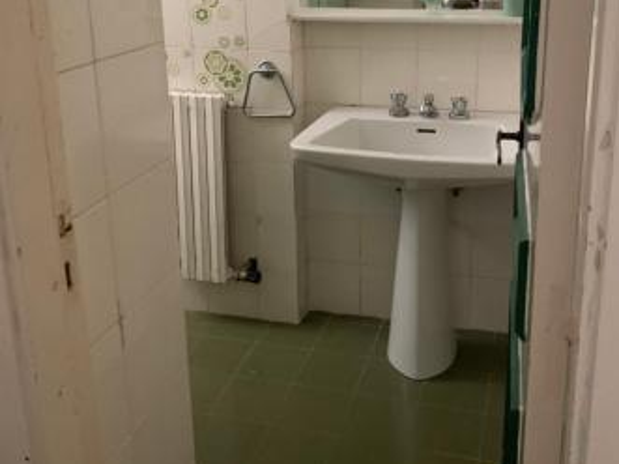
Looking at this photo, what's the depth of the shelf at (406,17)?
2.79m from the camera.

Distance from camera: which is greater, the spot at (68,448) or the chrome towel holder at (268,75)?
Probably the chrome towel holder at (268,75).

What is the true 3D distance from the white pedestal sink at (421,208) to the chrome towel holder at (268,75)?
approx 0.62m

What's the z-distance of the white pedestal sink at (421,208) from the camera?
Estimated at 2.77m.

How far does the spot at (64,367) sit from the shelf at (406,17)?
Straight line: 1.52m.

